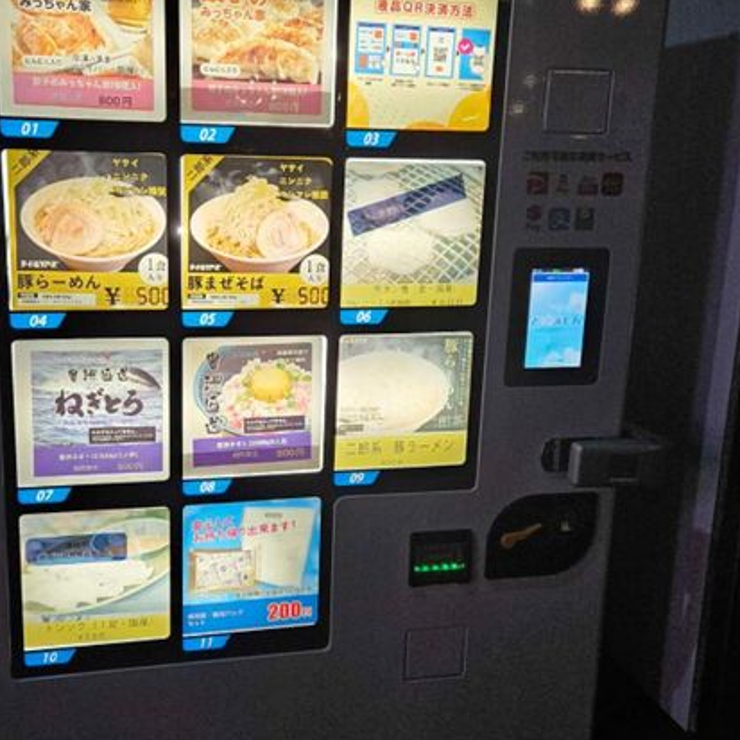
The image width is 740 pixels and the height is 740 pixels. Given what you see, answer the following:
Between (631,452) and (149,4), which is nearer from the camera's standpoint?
(149,4)

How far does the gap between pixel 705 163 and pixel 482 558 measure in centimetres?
74

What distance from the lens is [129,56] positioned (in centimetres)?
119

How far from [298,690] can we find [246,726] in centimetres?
10

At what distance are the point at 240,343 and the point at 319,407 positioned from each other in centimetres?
16

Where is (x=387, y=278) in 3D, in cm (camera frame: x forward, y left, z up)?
(135, -3, 13)

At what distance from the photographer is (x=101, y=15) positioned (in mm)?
1180

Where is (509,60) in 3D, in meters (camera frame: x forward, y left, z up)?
(1.33, -0.20, 0.44)

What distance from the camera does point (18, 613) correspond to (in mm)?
1322

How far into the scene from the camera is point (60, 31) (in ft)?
3.83

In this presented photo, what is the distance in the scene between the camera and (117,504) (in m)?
1.31

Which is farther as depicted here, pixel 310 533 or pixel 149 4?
pixel 310 533

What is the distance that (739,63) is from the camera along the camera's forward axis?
1472 mm

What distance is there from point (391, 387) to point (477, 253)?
9.3 inches

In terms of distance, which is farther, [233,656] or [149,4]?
[233,656]

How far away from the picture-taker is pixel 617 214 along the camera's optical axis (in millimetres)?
1429

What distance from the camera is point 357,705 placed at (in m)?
1.50

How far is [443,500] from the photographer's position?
4.75 ft

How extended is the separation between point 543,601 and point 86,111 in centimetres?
103

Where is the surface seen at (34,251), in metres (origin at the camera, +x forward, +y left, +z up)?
(1.21, 0.45, 0.16)

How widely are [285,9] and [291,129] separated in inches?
6.3
